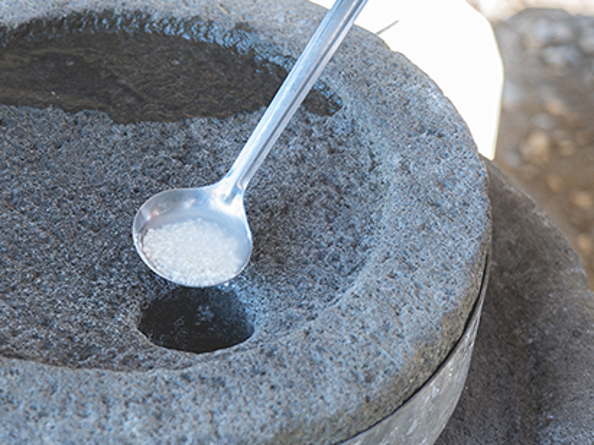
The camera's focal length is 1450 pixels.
(1) I'm curious how long the hole in millstone located at (197, 320) is. Tell me briefly.
Solution: Around 2.1 inches, longest side.
(2) In this picture, how far from the camera is the hole in millstone located at (197, 320)? Tell me briefly.
Solution: Approximately 27.6 inches.
(3) How far apart, point to point, are the ladle handle located at (330, 35) and the metal ladle located at (218, 208)? Tell me briefly.
Solution: Estimated: 3.8 inches.
